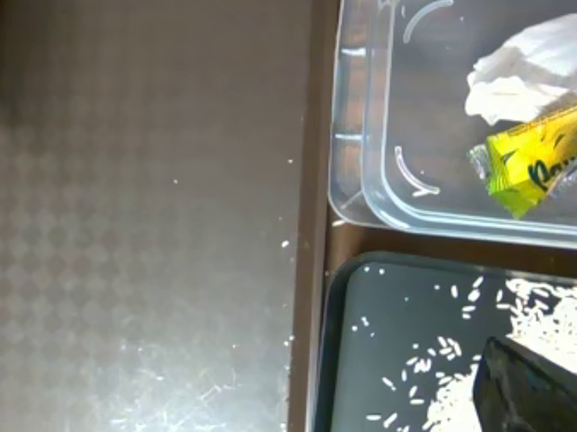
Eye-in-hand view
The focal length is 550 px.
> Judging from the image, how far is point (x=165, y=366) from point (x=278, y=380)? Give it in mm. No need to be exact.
64 mm
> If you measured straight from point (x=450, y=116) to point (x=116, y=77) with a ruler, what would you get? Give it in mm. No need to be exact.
187 mm
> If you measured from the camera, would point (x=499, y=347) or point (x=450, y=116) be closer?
point (x=499, y=347)
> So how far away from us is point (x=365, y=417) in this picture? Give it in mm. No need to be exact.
307 mm
